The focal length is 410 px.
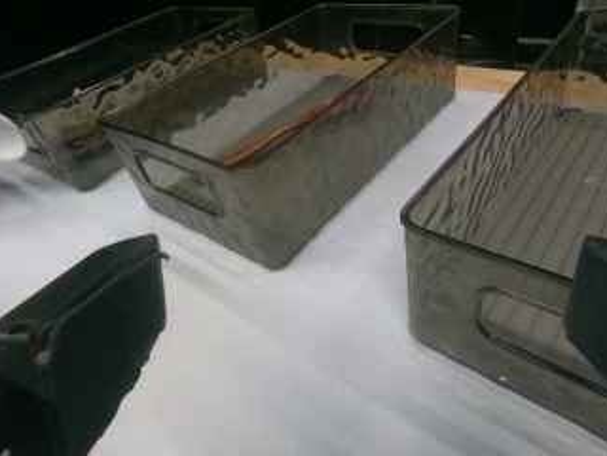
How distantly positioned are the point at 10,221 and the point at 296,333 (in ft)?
0.955

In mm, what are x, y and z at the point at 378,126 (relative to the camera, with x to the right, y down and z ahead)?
(53, -71, 287)

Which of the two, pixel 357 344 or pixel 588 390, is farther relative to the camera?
pixel 357 344

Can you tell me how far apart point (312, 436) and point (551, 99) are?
0.272 m

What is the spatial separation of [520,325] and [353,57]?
33.0cm

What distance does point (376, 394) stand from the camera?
186 millimetres

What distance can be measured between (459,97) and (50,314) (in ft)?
1.256

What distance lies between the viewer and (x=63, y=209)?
1.179 feet

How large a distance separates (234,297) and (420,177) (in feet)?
0.518

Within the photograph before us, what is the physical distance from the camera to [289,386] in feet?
0.648

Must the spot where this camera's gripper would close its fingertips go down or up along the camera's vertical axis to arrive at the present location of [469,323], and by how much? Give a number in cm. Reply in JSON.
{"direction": "down", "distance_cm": 3.2}

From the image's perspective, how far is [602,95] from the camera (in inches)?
12.07

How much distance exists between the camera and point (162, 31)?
535 millimetres

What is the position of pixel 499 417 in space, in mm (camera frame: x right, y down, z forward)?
(81, 78, 167)

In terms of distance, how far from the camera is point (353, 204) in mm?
289

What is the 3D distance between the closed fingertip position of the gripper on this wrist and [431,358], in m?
0.109

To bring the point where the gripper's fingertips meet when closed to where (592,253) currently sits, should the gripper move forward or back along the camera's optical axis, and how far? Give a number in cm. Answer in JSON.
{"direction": "back", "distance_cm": 3.9}

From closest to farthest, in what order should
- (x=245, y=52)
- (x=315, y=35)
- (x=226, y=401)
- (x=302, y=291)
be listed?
1. (x=226, y=401)
2. (x=302, y=291)
3. (x=245, y=52)
4. (x=315, y=35)

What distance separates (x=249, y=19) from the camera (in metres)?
0.446

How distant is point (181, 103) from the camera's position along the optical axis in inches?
13.18

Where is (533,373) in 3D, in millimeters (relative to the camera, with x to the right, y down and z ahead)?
(88, 56, 153)

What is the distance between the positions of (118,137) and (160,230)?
0.235 ft

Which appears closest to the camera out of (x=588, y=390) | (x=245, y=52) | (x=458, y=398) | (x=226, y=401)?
(x=588, y=390)

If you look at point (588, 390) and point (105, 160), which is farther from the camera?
point (105, 160)

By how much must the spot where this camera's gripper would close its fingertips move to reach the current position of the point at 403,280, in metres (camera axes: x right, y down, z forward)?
(0.043, 0.023, 0.120)

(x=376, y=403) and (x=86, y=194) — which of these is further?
(x=86, y=194)

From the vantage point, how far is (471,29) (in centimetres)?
171.7
